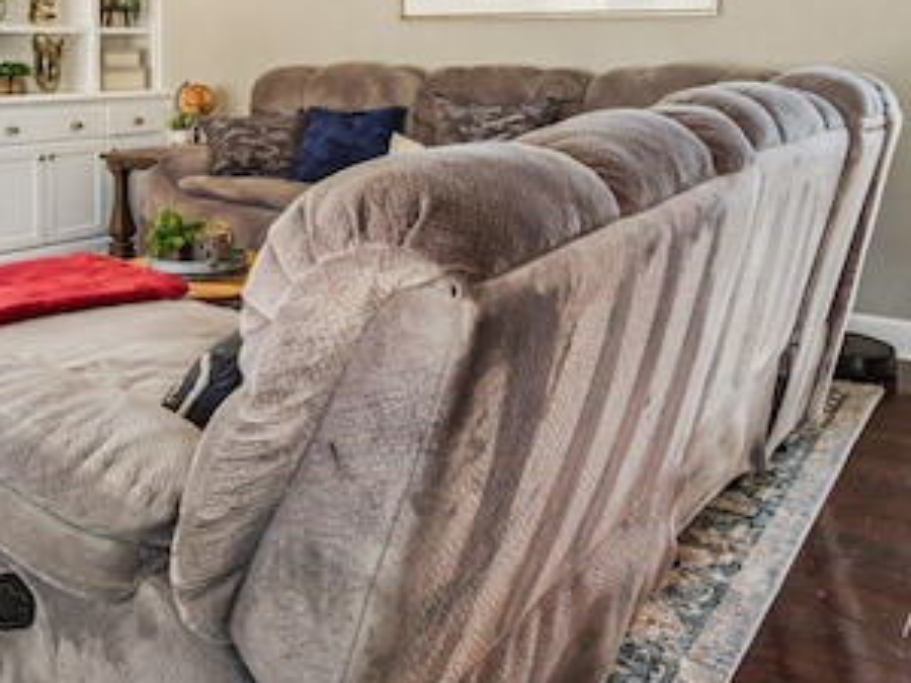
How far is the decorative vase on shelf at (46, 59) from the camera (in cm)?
590.6
